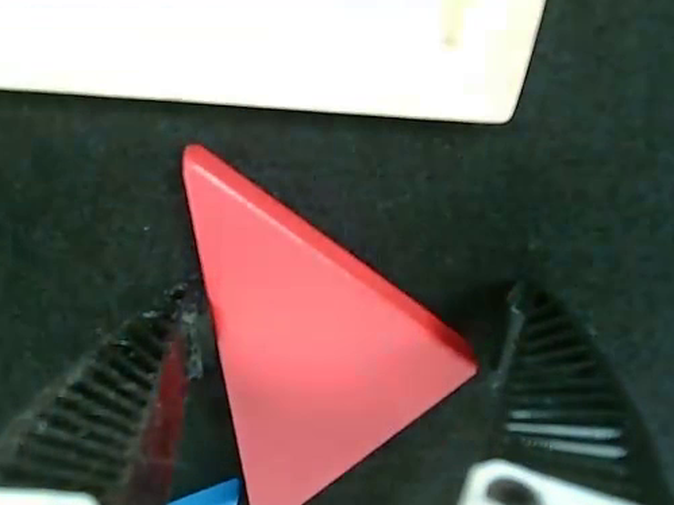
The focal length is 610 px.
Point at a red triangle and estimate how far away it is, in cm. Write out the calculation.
Pixel: (309, 347)
Endpoints: (216, 341), (417, 301)
Size in pixels = √((417 − 216)² + (341 − 301)²) = 205 px
Physical size ≈ 4.1 cm
Depth = focal length × physical size ÷ size in pixels = 610 × 4.1 ÷ 205 = 12.2 cm
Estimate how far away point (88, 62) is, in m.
0.102
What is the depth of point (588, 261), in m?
0.120
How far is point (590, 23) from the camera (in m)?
0.098
